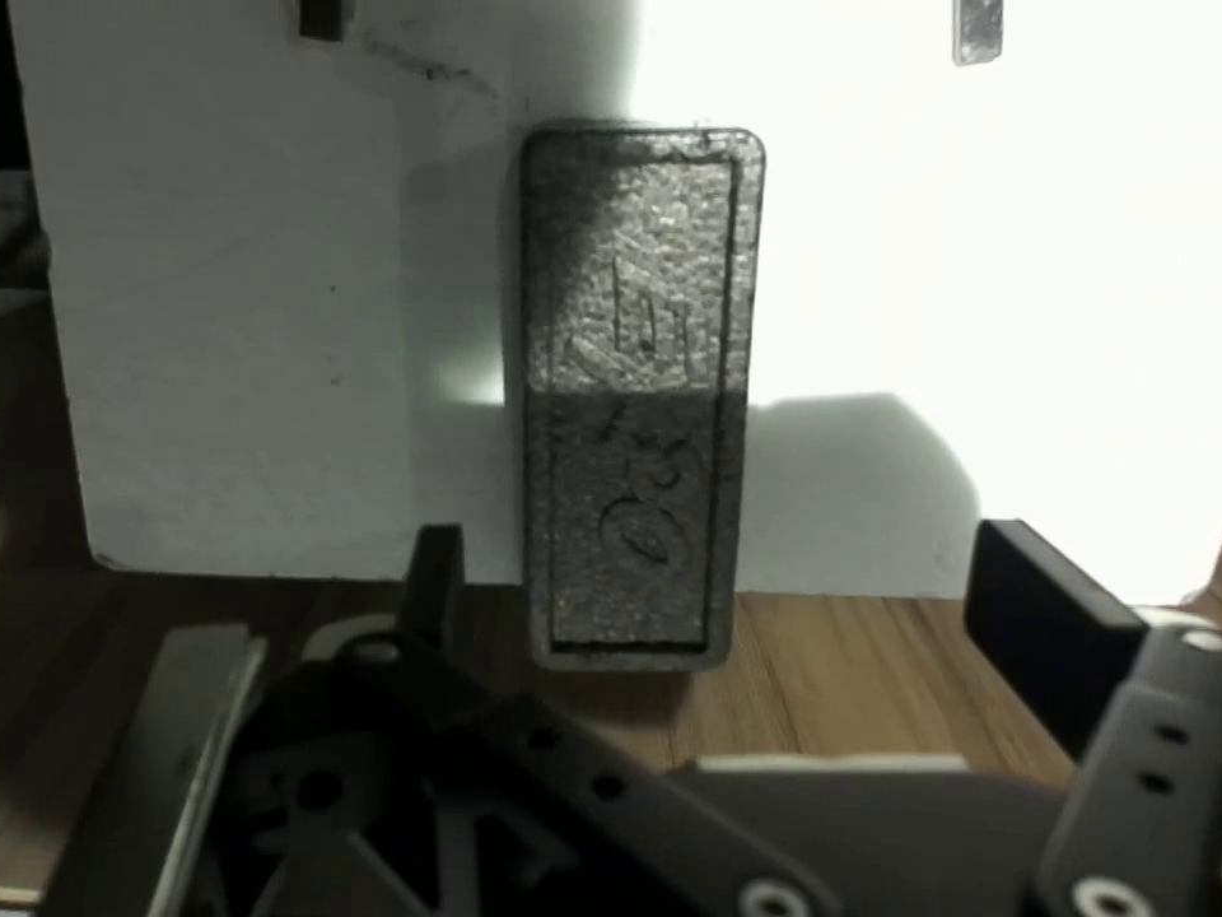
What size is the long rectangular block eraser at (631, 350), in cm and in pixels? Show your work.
True span ≈ 12.3 cm
Endpoints: (615, 671), (643, 128)
Span in pixels = √((643 - 615)² + (671 - 128)²) = 544 px
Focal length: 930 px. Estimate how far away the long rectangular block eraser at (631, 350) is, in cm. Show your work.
Distance from the camera = focal length · true span / span in pixels = 930 · 12.3 / 544 = 21.0 cm
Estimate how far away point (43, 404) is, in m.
0.76
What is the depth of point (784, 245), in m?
0.22
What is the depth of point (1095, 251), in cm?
21.5
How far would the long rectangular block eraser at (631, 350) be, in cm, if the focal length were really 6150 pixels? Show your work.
Distance from the camera = focal length · true span / span in pixels = 6150 · 12.3 / 544 = 139.1 cm
